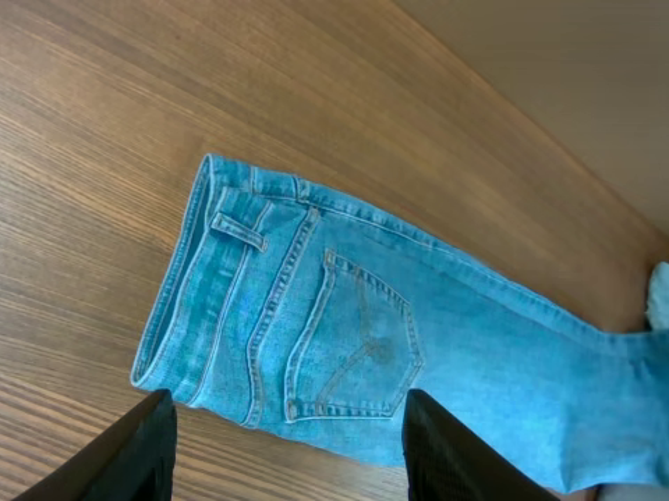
Of the spot at <289, 238> and the spot at <154, 333>, nearest the camera position is the spot at <154, 333>.
Measured in 3D, the distance from the spot at <169, 306> to the spot at <395, 39> is 39 centimetres.
Measured point to point, the spot at <14, 59> and the spot at <55, 127> are 5 centimetres apart.
The camera depth at the spot at <55, 127> is 31 centimetres.
The range from the camera to the spot at <169, 306> is 32 centimetres.
